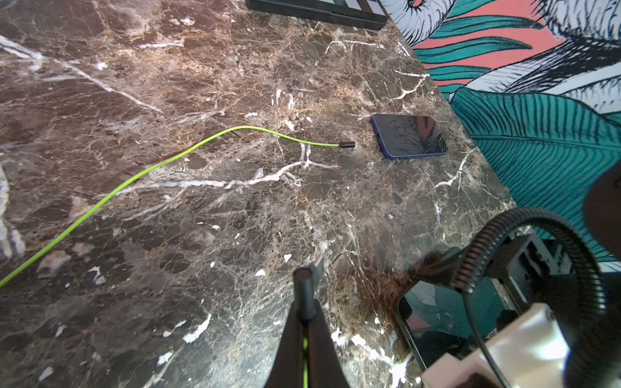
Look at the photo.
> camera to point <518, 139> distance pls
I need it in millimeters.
About 449 mm from the camera.
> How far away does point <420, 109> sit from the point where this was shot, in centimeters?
That's 40.9 cm.
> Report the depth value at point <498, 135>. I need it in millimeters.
Roughly 473 mm.
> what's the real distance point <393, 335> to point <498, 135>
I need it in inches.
Just about 19.0 in.
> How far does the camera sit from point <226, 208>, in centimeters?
That's 20.0 cm.
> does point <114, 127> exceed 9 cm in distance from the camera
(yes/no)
Yes
